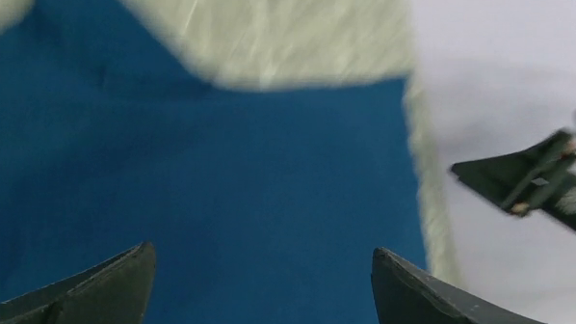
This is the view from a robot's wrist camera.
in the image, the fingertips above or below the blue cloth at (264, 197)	Below.
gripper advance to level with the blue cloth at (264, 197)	20.1 centimetres.
